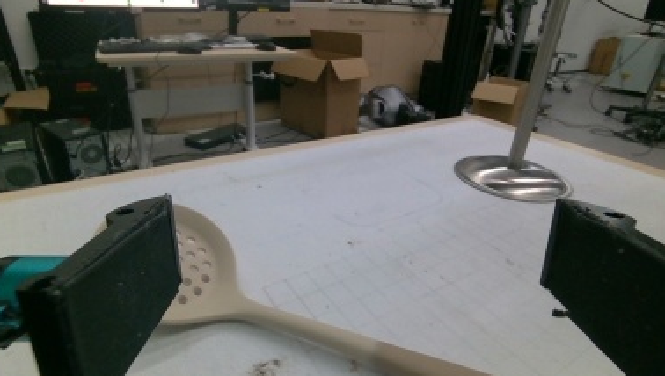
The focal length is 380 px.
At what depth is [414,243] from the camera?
0.371 metres

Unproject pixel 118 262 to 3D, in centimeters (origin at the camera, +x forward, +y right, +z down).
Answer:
(6.6, -3.8, 1.3)

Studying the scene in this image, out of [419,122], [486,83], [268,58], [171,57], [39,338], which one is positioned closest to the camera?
[39,338]

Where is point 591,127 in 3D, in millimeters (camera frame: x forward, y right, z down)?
(3251, 2180, -510)

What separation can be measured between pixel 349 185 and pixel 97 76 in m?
2.504

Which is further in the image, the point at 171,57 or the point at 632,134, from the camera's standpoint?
the point at 632,134

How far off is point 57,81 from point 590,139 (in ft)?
12.206

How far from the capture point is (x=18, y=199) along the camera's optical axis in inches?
16.09

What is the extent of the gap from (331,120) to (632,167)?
196.3 cm

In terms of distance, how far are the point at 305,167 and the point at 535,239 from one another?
11.38 inches

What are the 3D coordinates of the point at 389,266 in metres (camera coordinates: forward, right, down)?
(0.337, 0.050, 0.069)

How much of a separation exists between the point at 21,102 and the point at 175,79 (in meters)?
0.830

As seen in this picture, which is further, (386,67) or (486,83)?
(386,67)

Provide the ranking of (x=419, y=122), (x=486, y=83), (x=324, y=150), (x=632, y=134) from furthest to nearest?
(x=632, y=134) → (x=486, y=83) → (x=419, y=122) → (x=324, y=150)

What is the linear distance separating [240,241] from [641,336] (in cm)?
32.6

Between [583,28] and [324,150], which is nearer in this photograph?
[324,150]

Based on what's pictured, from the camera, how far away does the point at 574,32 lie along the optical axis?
4.306 m

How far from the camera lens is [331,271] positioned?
326mm

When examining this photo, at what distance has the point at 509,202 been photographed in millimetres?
458

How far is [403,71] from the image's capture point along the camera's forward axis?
10.779ft

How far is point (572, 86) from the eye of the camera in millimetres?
4346

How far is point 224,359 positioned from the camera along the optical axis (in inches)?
9.45

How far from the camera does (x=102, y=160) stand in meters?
1.554
